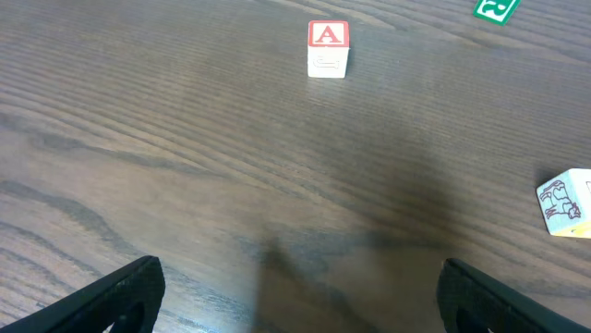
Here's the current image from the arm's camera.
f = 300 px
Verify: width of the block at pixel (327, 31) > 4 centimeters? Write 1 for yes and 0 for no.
0
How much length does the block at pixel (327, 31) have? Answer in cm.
4.1 centimeters.
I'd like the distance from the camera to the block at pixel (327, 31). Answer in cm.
22.2 centimeters.
